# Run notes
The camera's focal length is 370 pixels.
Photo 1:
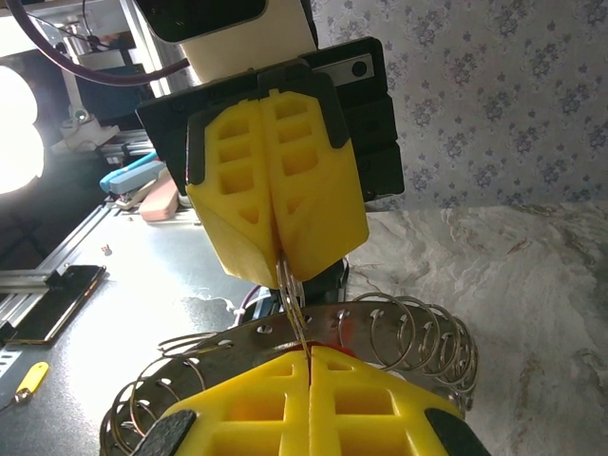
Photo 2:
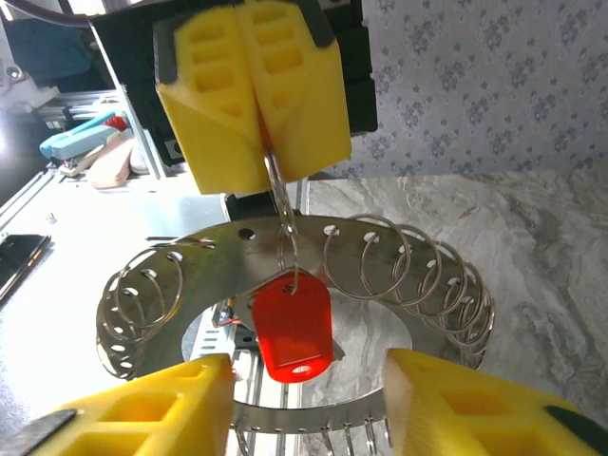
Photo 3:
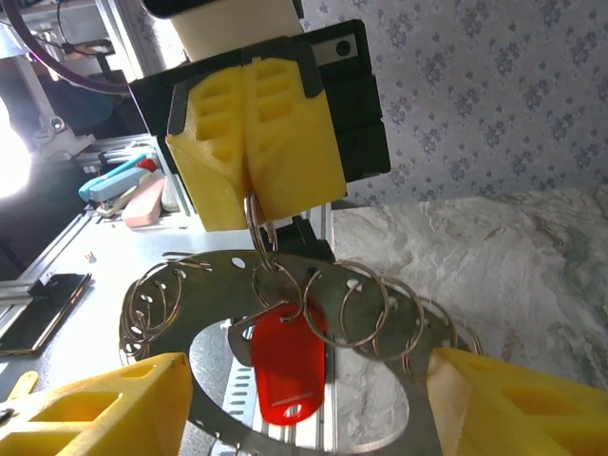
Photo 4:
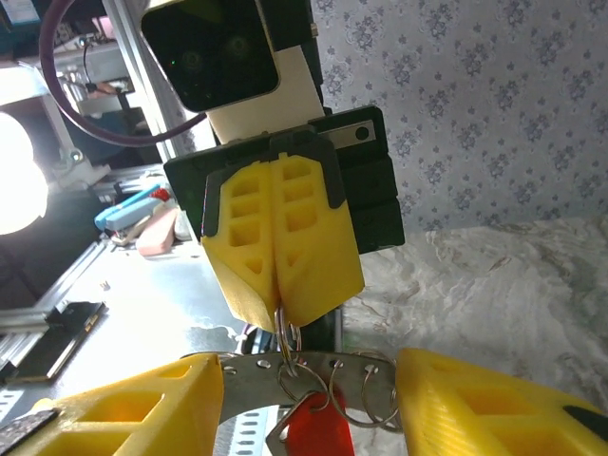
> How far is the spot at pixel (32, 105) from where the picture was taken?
That's 1.031 metres.
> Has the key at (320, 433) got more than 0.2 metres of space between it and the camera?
No.
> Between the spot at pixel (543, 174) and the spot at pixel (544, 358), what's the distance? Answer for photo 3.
They're about 0.443 metres apart.
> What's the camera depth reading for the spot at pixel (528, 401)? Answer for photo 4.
Roughly 0.065 metres.
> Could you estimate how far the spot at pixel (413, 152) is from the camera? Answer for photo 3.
0.705 metres or so.
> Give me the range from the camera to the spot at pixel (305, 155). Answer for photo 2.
Maybe 0.093 metres.
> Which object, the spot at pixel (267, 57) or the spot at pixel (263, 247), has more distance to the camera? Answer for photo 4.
The spot at pixel (267, 57) is more distant.
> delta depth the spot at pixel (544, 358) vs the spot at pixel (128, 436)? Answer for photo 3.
I'd say 0.349 metres.
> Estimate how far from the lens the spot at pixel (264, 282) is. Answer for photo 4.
Roughly 0.107 metres from the viewpoint.
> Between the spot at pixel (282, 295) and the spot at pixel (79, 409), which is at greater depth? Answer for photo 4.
The spot at pixel (282, 295) is more distant.
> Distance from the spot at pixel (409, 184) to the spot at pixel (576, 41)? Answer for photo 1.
Roughly 0.325 metres.
